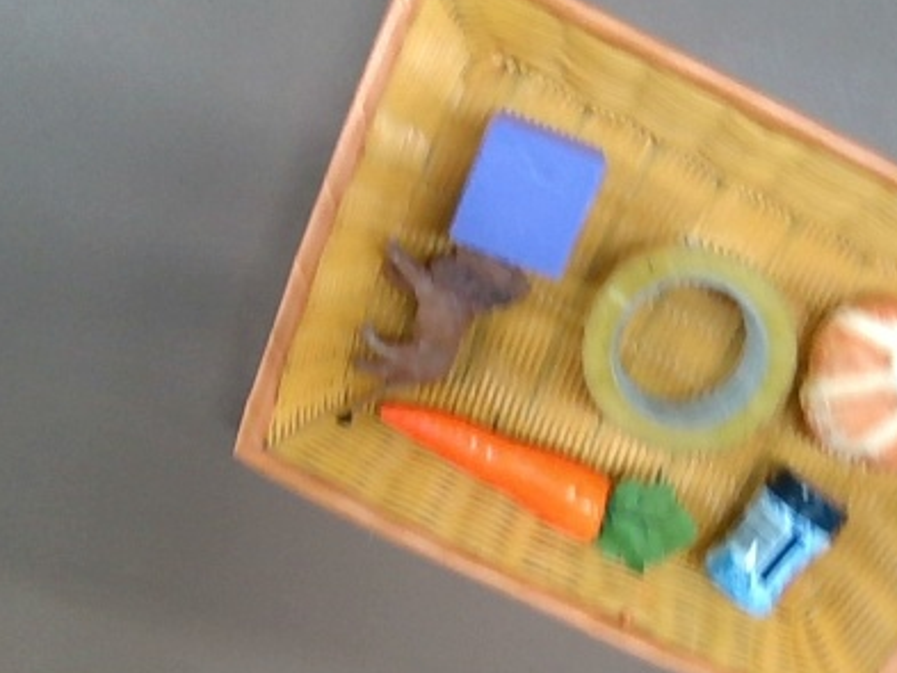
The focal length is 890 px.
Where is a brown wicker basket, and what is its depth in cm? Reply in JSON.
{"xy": [720, 167], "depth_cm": 47.7}
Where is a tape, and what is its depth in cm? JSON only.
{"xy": [724, 414], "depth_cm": 49.2}
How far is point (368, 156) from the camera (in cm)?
43.4
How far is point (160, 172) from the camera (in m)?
0.50
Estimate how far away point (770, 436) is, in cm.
52.0
